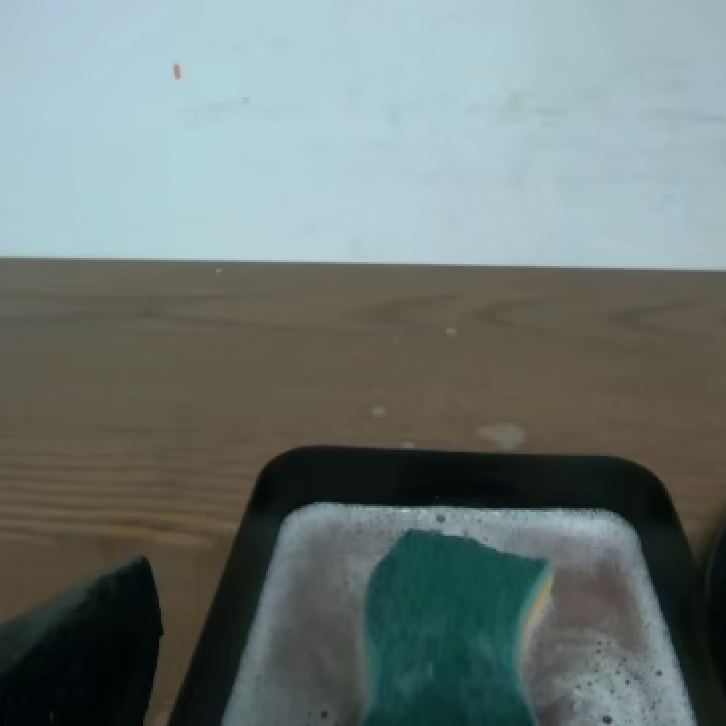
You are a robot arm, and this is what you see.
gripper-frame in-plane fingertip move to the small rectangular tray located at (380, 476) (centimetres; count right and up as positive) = -2.8, -12.0
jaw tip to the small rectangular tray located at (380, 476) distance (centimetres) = 23.1
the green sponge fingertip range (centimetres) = 17.1
